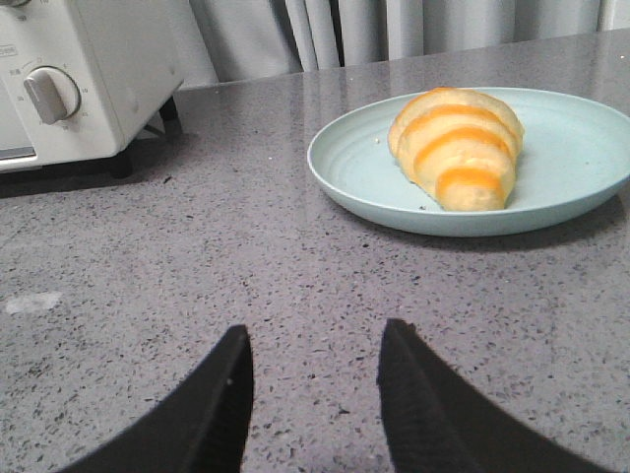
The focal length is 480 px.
[request] If the golden-brown ridged bread at pixel <458, 146> were slid right in the camera's view with the gripper held still, would the two get closer?
[reply] No.
[request] In a vertically flipped version of this photo, is the golden-brown ridged bread at pixel <458, 146> on the left or right?
[reply] Right.
